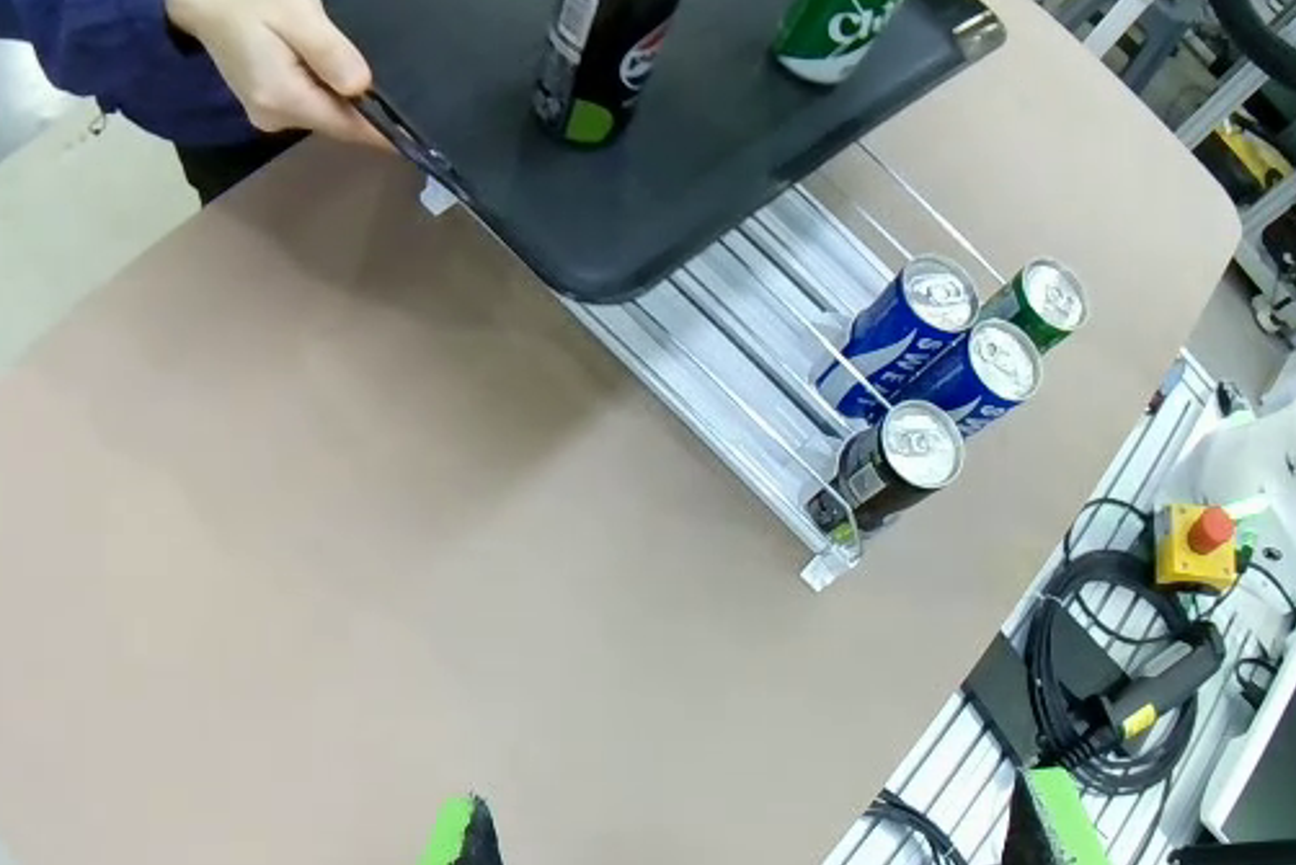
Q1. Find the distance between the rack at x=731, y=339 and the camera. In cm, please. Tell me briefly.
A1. The depth of the rack at x=731, y=339 is 62.5 centimetres.

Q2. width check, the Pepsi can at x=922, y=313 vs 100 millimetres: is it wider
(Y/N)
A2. N

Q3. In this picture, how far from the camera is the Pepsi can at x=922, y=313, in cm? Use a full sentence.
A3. In camera coordinates, the Pepsi can at x=922, y=313 has a depth of 50.8 centimetres.

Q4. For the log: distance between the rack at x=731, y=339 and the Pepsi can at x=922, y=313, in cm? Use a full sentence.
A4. The real-world distance between the rack at x=731, y=339 and the Pepsi can at x=922, y=313 is approximately 15.6 centimetres.

